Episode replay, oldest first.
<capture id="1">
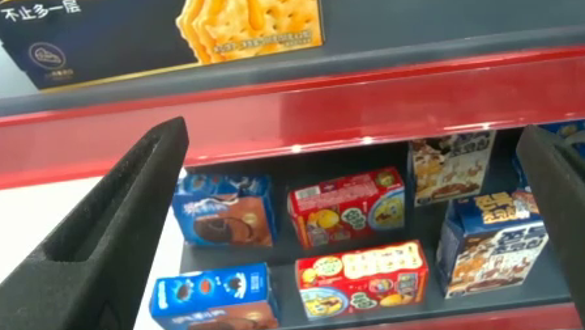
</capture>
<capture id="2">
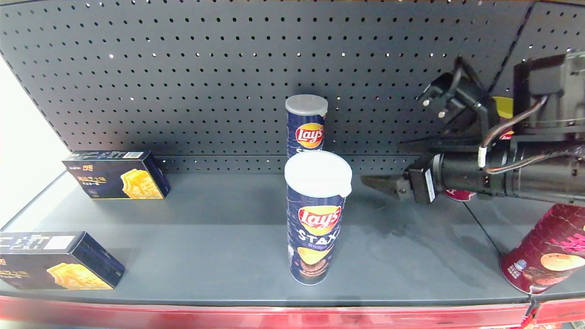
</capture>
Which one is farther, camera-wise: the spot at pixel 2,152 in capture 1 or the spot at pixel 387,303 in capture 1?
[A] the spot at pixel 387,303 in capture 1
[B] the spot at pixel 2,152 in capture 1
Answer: [A] the spot at pixel 387,303 in capture 1
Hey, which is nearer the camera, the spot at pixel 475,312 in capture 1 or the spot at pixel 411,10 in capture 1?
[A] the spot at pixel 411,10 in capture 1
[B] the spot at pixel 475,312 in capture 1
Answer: [A] the spot at pixel 411,10 in capture 1
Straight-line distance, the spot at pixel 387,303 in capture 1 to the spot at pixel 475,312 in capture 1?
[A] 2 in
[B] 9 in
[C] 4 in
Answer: [C] 4 in
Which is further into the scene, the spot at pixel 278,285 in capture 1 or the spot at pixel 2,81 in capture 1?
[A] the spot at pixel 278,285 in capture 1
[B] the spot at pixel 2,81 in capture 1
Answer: [A] the spot at pixel 278,285 in capture 1
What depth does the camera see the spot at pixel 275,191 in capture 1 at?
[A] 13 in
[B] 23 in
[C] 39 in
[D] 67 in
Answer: [B] 23 in
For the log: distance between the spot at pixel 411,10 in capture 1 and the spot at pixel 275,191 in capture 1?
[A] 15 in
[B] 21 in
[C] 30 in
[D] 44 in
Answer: [A] 15 in
